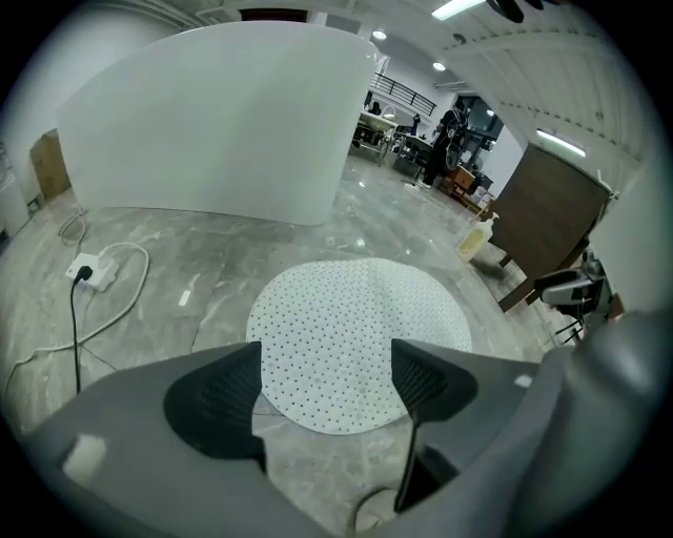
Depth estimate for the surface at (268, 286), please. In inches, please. 13.2
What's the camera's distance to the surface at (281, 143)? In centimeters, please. 34.3
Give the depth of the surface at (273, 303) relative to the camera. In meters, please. 0.310
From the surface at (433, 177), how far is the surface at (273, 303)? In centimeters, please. 345.2
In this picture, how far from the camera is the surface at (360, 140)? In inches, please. 105.7
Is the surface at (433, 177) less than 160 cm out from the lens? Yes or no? no
